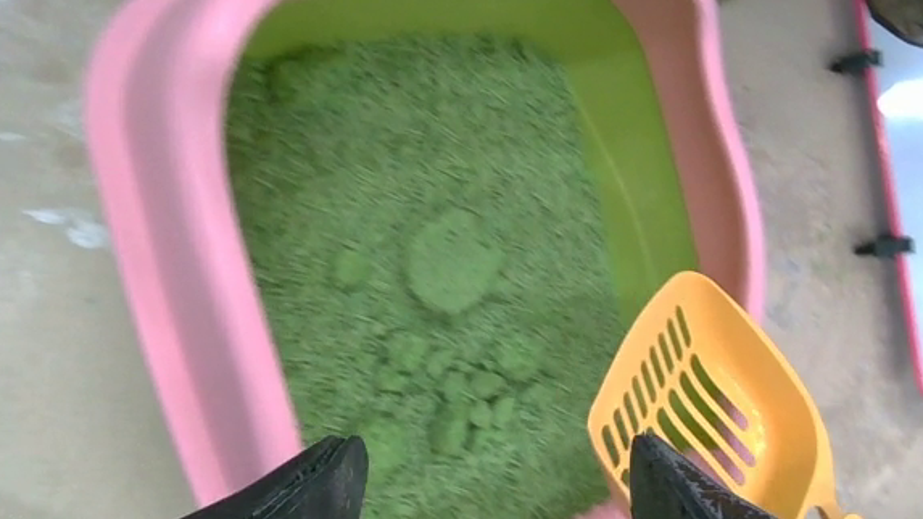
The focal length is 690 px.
right or left: the orange slotted scoop @ (703,386) position relative to gripper in the photo?
(A) left
(B) right
B
After the gripper moves 13 cm in its pointing direction, are the fingertips beyond the point level with the orange slotted scoop @ (703,386)?
(A) No
(B) Yes
B
